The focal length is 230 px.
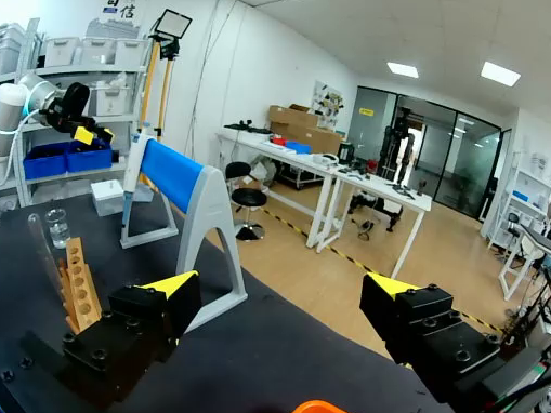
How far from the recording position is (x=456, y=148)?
3.893 metres

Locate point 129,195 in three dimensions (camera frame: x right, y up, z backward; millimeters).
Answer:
(-307, 20, -408)

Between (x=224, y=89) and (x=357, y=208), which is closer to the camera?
(x=224, y=89)

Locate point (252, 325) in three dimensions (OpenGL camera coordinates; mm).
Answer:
(-42, -215, -369)

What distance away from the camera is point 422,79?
3.472 m

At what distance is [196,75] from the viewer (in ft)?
7.430

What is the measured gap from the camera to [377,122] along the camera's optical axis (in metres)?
5.097

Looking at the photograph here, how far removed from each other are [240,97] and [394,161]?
224.9 centimetres

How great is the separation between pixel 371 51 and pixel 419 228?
3109mm

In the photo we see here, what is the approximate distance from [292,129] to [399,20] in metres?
2.221

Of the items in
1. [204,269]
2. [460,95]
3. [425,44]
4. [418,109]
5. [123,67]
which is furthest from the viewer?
[418,109]

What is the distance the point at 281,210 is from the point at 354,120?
4.113 m

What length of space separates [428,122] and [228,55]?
4585 mm

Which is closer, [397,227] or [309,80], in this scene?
[397,227]

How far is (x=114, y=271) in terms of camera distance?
0.394 m

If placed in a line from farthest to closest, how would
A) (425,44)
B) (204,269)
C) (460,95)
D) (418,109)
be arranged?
1. (418,109)
2. (460,95)
3. (425,44)
4. (204,269)

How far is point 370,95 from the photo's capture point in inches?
199.09

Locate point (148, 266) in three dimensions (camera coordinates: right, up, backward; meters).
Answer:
(-0.284, -0.137, -0.444)

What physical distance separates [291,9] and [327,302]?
3.404 meters

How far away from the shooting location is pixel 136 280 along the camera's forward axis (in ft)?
1.302

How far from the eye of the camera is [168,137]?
7.748 feet

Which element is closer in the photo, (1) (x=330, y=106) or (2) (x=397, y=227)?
(2) (x=397, y=227)

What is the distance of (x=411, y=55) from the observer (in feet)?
8.549
